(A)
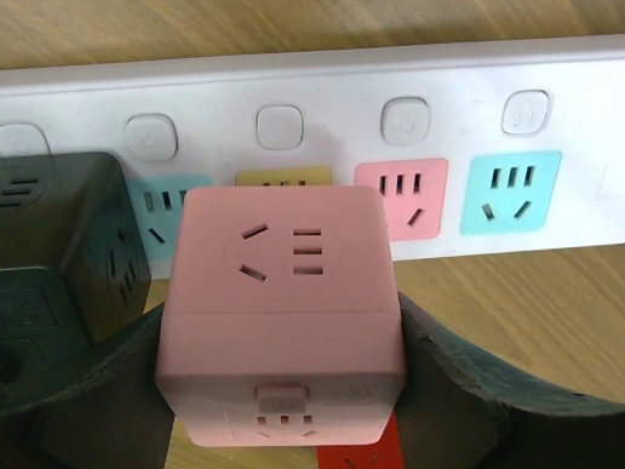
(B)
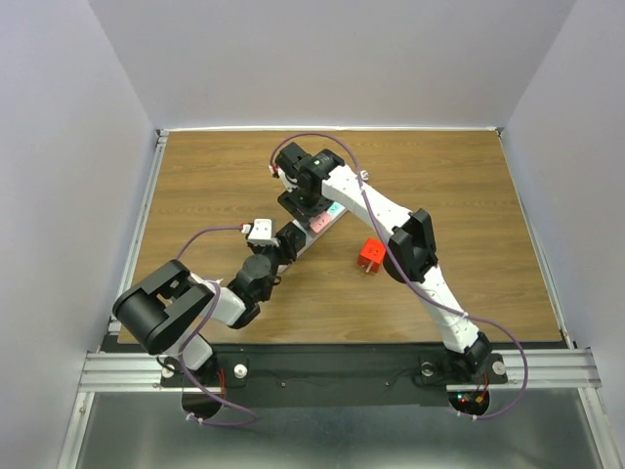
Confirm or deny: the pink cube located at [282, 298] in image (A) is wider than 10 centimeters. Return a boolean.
false

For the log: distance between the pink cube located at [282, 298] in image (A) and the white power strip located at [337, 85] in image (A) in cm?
7.3 centimeters

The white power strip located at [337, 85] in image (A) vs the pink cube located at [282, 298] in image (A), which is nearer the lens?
the pink cube

